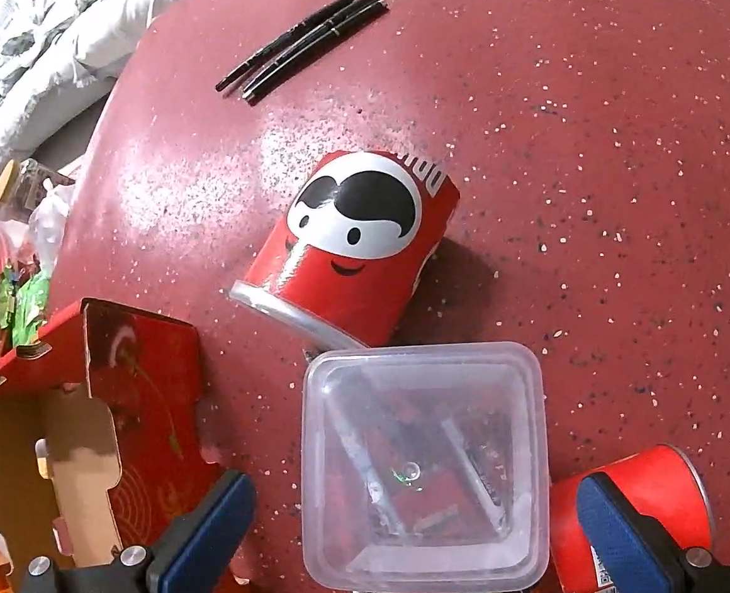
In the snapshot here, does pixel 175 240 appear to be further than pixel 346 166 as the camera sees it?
Yes

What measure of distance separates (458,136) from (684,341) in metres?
0.169

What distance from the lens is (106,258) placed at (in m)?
0.277

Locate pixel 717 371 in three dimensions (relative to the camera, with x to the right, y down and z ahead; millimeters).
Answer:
(186, 31, 141)

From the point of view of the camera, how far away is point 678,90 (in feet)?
0.582

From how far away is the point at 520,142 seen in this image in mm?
198

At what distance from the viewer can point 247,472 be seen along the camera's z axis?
0.202m

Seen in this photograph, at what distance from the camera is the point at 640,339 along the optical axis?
0.158 meters

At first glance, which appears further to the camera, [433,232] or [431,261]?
[431,261]

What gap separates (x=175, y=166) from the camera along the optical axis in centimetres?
27.2

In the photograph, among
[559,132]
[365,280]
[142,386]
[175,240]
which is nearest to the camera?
[365,280]

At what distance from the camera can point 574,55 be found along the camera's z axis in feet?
0.664

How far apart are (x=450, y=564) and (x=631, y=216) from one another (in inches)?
7.54

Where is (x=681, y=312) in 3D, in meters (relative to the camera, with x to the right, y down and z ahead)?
(0.164, 0.001, 0.154)

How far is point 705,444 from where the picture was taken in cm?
13.4

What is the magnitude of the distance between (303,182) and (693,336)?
24.0 centimetres

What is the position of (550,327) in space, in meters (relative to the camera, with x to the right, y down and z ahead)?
(0.090, 0.013, 0.173)

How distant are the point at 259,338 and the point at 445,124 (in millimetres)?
165

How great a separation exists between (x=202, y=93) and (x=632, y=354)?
368 mm

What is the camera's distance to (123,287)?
26.2 centimetres

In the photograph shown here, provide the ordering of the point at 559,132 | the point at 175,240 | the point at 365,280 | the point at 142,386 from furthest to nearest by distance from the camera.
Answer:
the point at 175,240, the point at 559,132, the point at 142,386, the point at 365,280

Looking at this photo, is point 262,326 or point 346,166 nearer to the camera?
point 346,166

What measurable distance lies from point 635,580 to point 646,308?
14.9 cm
